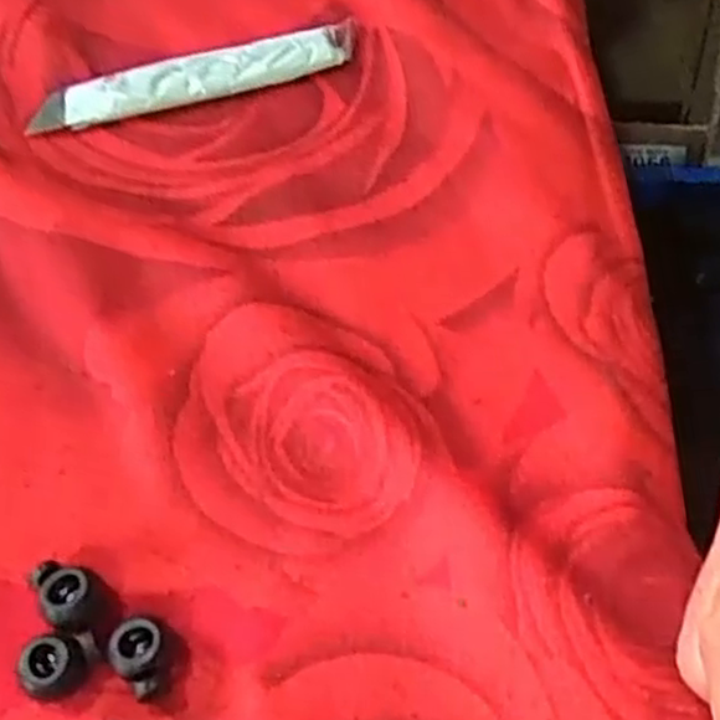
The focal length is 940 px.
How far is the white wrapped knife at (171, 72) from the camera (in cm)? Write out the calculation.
Opposite edges: (33, 113), (354, 42)
Physical span across the line of sight ≈ 11.2 cm
Apparent span = √((354 − 33)² + (113 − 42)²) = 329 px
Depth = focal length × physical span ÷ apparent span = 940 × 11.2 ÷ 329 = 32.0 cm
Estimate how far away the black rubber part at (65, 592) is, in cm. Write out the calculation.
Opposite edges: (36, 595), (108, 595)
Physical span across the line of sight ≈ 1.8 cm
Apparent span = 108 − 36 = 72 px
Depth = focal length × physical span ÷ apparent span = 940 × 1.8 ÷ 72 = 23.5 cm
